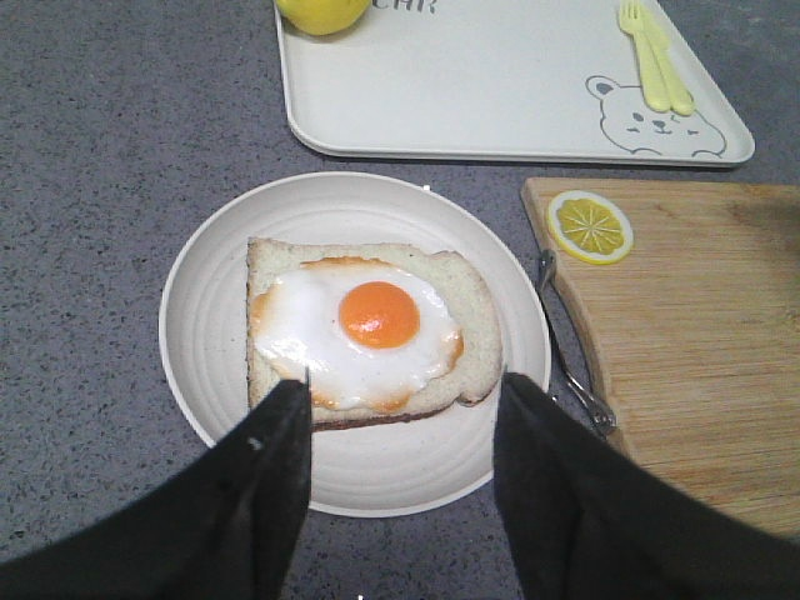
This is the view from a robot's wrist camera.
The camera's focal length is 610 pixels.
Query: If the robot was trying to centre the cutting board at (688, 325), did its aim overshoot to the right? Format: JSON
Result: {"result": "no"}
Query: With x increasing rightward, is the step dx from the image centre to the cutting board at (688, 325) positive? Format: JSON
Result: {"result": "yes"}
